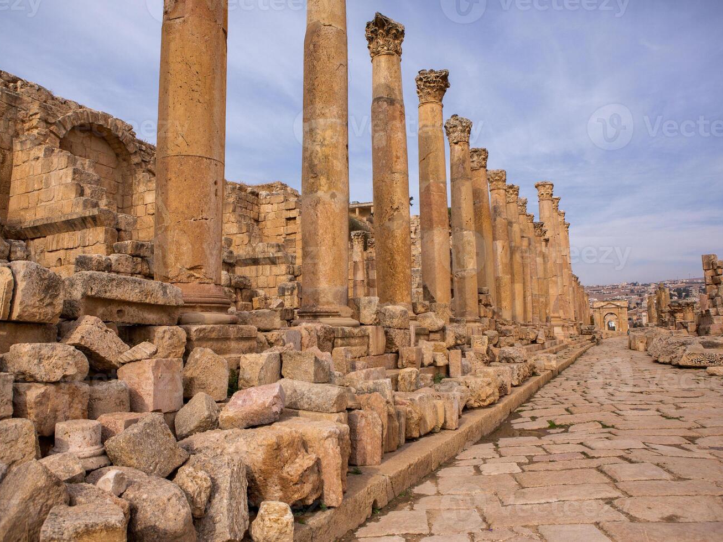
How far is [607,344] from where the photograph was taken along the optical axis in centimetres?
3431

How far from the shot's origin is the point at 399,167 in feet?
40.2

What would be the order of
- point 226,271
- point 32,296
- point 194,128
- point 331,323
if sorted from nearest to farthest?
point 32,296 → point 194,128 → point 331,323 → point 226,271

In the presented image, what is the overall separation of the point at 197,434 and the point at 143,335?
1393 millimetres

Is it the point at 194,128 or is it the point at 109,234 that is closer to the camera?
the point at 194,128

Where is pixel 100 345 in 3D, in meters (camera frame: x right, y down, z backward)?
(-1.92, 0.55, -3.84)

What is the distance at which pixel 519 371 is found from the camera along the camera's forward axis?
36.6 feet

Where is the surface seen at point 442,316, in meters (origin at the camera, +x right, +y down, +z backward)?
(2.24, 1.26, -14.58)

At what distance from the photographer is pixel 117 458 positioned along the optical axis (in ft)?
9.51

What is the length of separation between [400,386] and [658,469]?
11.6 ft

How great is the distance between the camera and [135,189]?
16.6 metres

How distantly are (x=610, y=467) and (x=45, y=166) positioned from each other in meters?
13.1

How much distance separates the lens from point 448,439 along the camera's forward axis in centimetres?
570

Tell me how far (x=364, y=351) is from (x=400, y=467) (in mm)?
4024

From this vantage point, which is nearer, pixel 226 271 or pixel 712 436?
pixel 712 436

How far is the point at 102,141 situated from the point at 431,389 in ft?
46.6

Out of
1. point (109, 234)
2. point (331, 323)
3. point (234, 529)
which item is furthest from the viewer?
point (109, 234)

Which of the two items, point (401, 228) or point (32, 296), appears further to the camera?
point (401, 228)

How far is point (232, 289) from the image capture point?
41.7 feet

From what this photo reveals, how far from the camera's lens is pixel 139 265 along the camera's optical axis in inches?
388

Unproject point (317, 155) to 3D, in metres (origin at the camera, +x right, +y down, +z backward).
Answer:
(-0.73, -1.92, -8.76)

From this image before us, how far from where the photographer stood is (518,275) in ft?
85.3

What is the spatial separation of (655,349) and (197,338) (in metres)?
17.5
